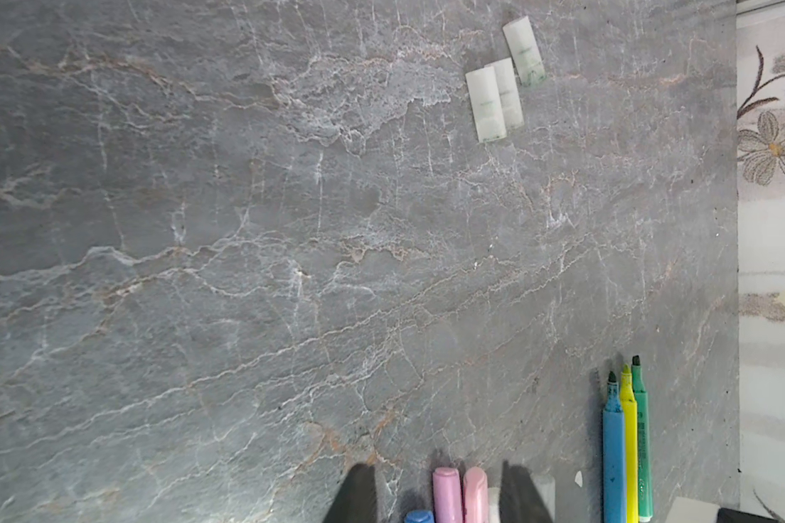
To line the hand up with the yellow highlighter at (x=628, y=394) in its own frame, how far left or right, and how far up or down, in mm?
146 right, then 192 down

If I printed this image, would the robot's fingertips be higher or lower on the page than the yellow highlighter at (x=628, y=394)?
lower

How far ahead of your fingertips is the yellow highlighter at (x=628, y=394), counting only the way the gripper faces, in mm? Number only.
206

